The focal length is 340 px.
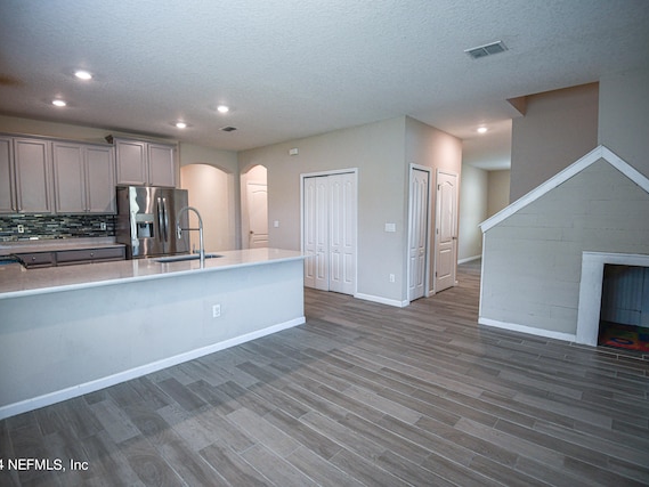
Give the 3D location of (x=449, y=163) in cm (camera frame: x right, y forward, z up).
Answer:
(221, 601, 140)

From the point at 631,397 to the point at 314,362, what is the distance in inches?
97.8

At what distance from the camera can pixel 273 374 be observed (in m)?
2.93

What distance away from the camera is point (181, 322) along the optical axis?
3.18m

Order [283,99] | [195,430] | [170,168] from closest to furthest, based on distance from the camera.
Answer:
1. [195,430]
2. [283,99]
3. [170,168]

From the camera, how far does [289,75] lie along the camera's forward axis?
11.1 ft

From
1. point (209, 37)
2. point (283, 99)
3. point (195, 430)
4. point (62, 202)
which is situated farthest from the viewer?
point (62, 202)

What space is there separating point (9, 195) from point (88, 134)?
147cm

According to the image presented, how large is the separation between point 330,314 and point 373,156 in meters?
2.42

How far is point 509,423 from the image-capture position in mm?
2251

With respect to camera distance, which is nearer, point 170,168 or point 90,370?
point 90,370

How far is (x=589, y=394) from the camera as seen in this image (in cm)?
262

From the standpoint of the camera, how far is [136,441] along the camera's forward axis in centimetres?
208

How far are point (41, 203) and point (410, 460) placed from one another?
5451 mm

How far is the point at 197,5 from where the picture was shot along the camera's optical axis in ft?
7.41

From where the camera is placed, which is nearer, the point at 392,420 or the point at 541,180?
the point at 392,420

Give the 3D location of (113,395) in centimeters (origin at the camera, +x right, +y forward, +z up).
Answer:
(-160, 262, -115)

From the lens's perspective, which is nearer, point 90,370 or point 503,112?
point 90,370

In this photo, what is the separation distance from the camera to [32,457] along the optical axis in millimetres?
1956

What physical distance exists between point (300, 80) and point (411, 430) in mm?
3255

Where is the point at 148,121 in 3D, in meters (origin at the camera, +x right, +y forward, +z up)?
(-2.55, 5.01, 1.77)

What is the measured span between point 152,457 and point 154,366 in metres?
1.17

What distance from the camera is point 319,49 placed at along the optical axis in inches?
113
